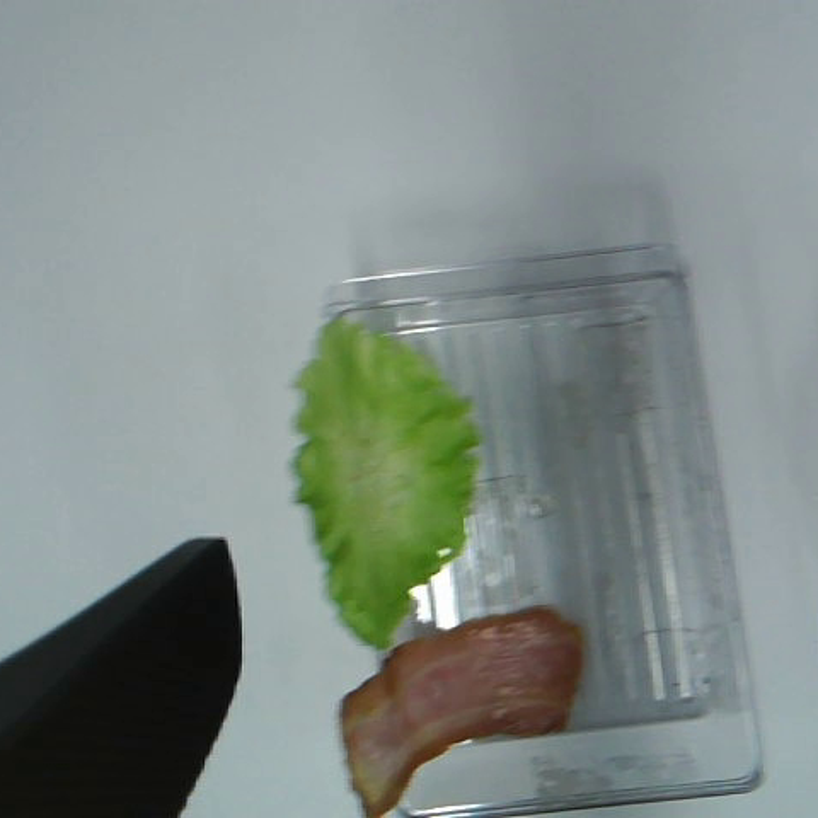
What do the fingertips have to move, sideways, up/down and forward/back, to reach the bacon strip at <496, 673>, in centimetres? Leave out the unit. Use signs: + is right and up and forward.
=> -1.0, -15.1, 16.1
